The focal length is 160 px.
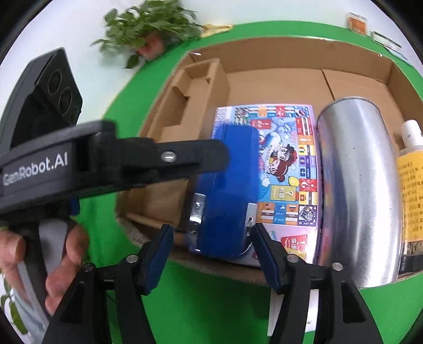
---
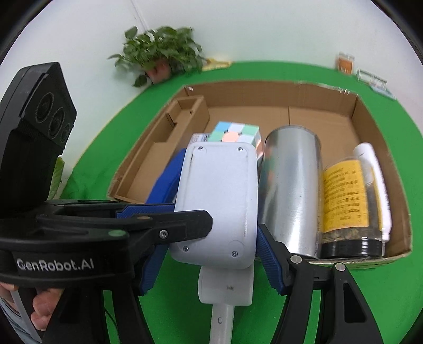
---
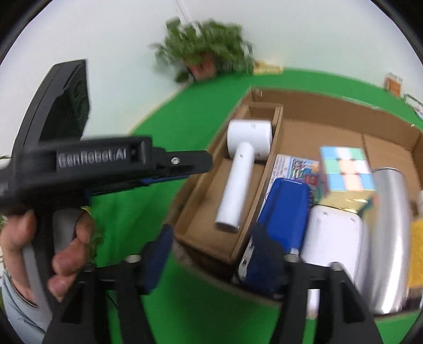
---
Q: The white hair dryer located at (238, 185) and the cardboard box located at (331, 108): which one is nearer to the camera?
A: The white hair dryer
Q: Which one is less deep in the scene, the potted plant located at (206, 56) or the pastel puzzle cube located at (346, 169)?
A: The pastel puzzle cube
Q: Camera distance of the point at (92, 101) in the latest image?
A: 46.8 cm
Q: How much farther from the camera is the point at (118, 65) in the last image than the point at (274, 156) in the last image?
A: 27.1 cm
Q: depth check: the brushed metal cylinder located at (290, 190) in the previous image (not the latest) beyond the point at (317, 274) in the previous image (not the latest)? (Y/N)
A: Y
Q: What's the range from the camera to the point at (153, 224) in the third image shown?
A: 27.0 cm
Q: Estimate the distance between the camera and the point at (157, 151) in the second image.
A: 28.9 cm
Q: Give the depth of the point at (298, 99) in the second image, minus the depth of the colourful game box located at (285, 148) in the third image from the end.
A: 15.0 cm
